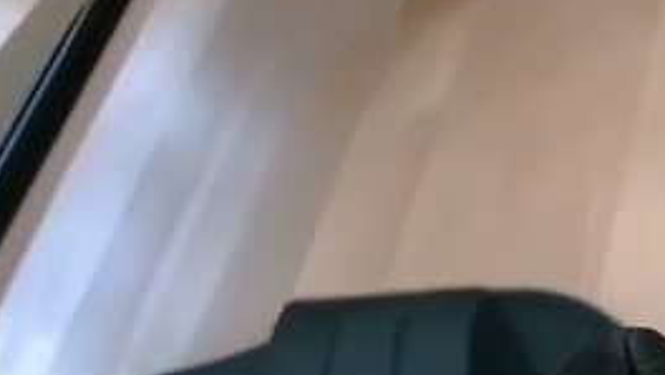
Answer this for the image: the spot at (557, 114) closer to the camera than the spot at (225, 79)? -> Yes.
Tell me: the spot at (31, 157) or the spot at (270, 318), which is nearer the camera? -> spot at (270, 318)
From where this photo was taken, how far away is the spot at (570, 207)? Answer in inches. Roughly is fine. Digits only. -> 12
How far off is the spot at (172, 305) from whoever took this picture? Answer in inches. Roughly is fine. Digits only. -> 16
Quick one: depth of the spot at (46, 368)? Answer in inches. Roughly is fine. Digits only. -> 17
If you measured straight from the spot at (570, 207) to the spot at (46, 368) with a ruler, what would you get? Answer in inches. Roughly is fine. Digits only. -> 11
